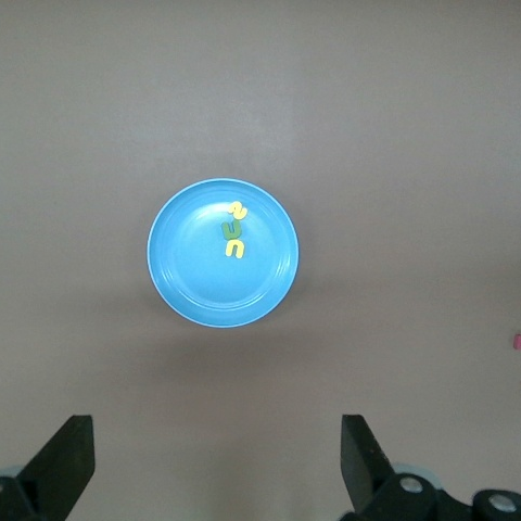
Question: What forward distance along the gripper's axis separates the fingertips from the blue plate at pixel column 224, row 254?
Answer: 41.0 cm

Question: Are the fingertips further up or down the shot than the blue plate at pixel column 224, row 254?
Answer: down

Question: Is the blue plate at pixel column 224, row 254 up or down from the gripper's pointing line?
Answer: up

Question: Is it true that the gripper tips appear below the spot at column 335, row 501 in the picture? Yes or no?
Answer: no

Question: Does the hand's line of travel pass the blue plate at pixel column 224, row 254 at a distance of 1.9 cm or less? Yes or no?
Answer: no

